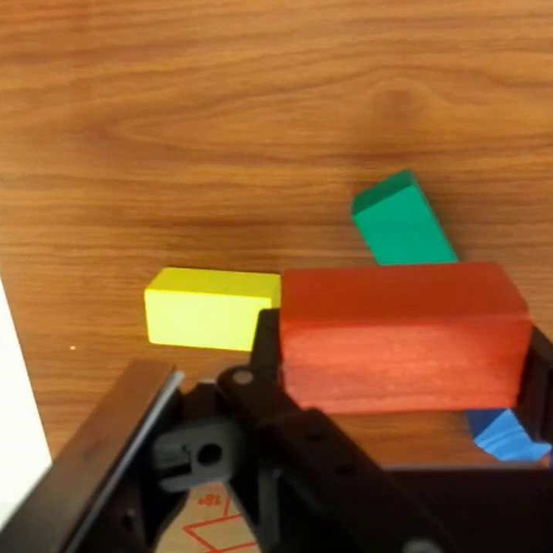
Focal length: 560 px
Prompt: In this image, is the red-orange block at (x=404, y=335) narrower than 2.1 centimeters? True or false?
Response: False

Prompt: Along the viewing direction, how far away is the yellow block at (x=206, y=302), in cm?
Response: Approximately 25.6 centimeters

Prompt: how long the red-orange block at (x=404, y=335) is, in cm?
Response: Approximately 6.1 centimeters

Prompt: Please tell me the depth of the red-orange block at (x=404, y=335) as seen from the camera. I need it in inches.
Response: Approximately 5.4 inches

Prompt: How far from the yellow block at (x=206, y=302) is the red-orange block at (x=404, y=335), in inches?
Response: Approximately 5.4 inches

